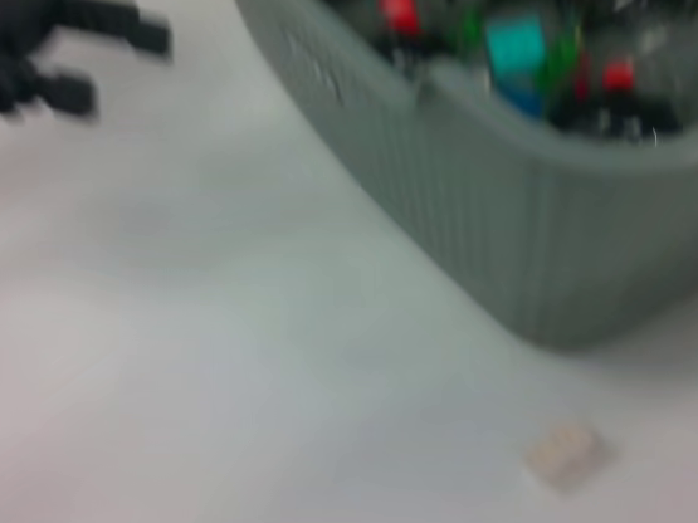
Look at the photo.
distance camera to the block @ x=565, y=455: 0.371 meters.
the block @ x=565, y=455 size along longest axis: 0.037 meters.
